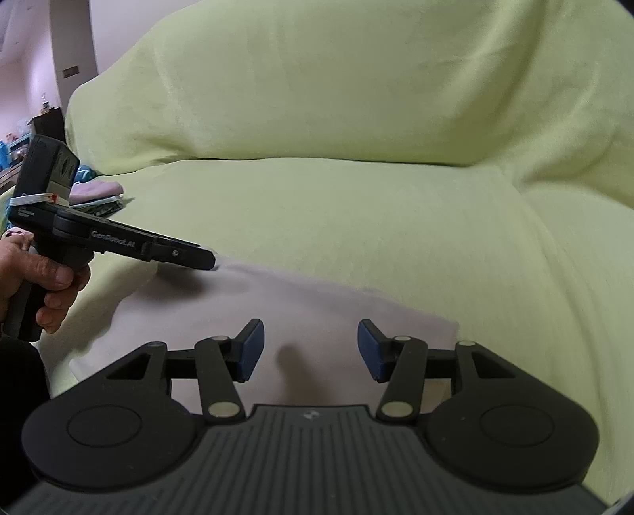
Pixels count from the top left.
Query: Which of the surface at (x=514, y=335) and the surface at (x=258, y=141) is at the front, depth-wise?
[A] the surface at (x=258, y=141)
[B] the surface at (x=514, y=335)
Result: B
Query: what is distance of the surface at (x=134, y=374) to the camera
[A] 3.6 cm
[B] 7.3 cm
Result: B
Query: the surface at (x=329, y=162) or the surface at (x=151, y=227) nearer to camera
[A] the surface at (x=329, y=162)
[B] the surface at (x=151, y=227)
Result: B
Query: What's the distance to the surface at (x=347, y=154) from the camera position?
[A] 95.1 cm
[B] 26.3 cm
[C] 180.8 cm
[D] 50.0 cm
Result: D
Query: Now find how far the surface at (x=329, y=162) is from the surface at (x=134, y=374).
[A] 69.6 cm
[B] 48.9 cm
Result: B
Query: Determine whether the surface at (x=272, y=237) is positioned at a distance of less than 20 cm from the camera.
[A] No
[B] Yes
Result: A
